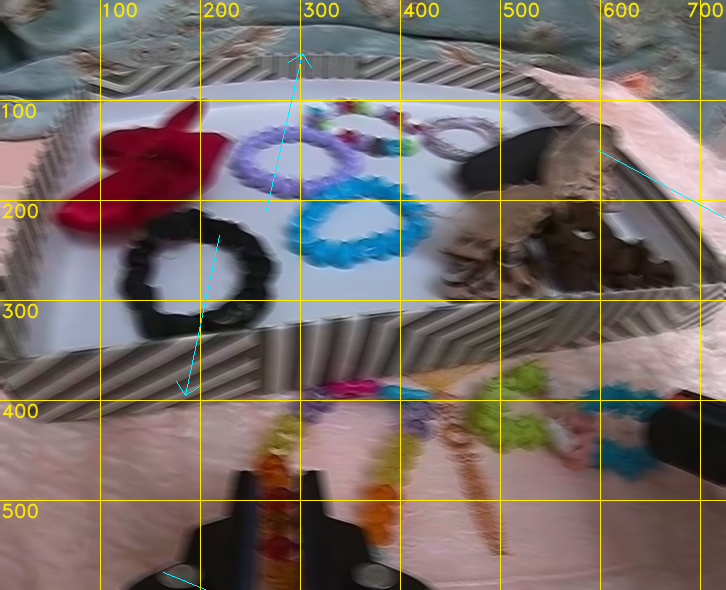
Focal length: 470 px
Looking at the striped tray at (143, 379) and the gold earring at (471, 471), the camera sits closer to the striped tray.
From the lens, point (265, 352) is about 128 millimeters away.
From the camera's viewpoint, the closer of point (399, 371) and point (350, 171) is point (399, 371).
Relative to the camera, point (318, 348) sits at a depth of 133 millimeters.
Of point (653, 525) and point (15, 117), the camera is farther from point (15, 117).
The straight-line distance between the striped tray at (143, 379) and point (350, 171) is 157 millimeters.
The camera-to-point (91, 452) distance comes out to 123 millimeters.
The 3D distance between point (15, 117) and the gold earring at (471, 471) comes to 357 millimeters.
